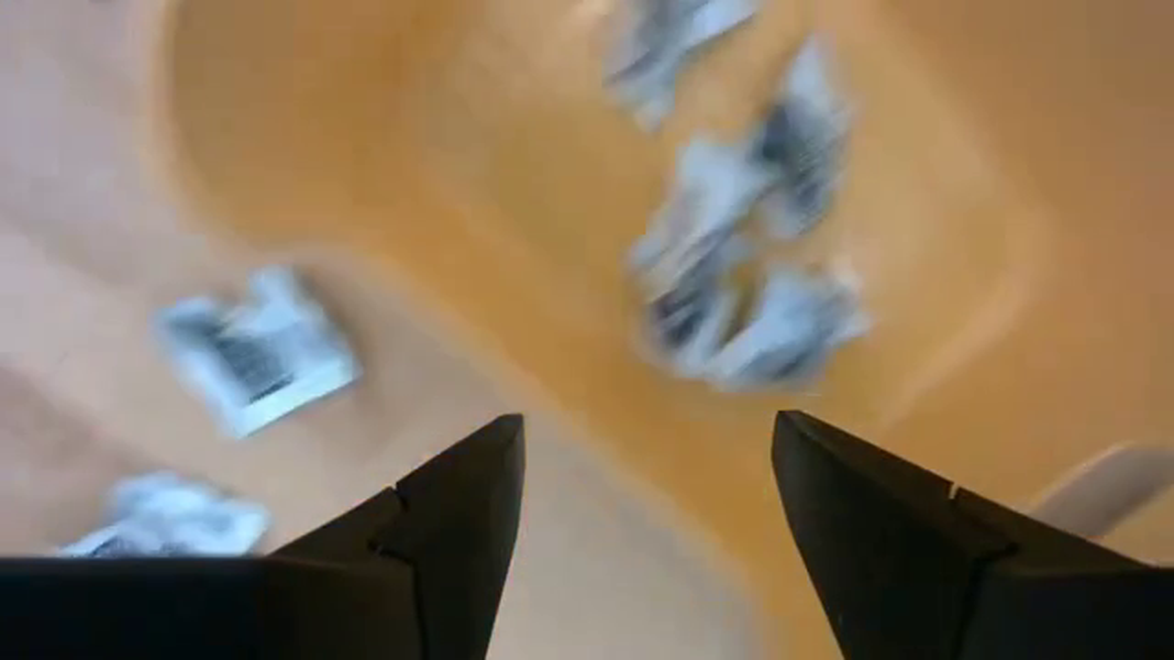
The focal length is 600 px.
Q: If the camera were level and pointing due south, would the yellow bin seen at (397, 129) be toward the west or east?
[A] west [B] east
A: B
Q: If the camera were level and pointing due south, would the small white packet seen at (259, 351) be toward the west or east?
[A] east [B] west
A: A
Q: If the hand sits mid-frame, which side of it, left or right, has more room to spare because of the yellow bin seen at (397, 129)?
[A] right [B] left
A: A
